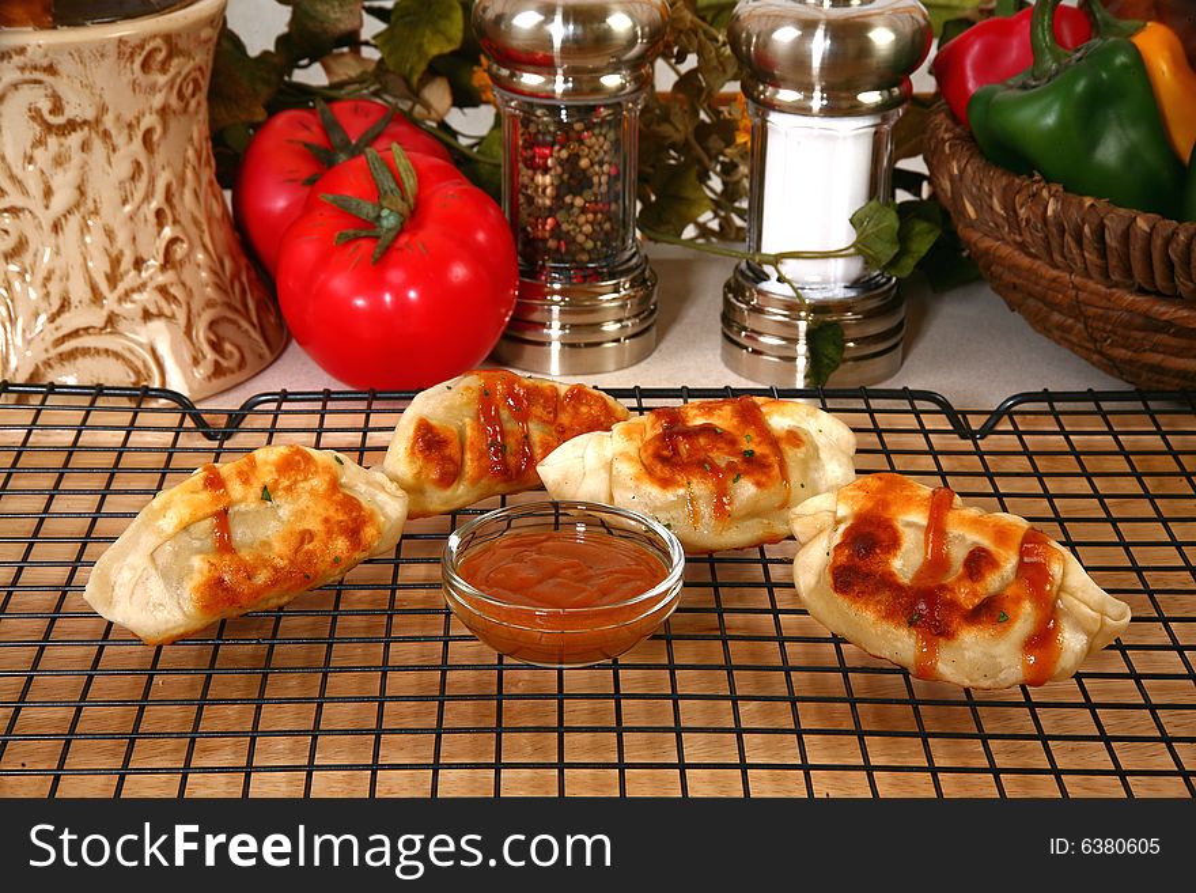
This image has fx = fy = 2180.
distance from pixel (1030, 556) to the red tomato at pixel (404, 283)	27.8cm.
deeper of the glass dipping bowl and the red tomato at pixel (404, 283)	The red tomato.
the baked dumpling at pixel (949, 585) camera range	63.0cm.
pixel (625, 65) z-depth	80.8cm.
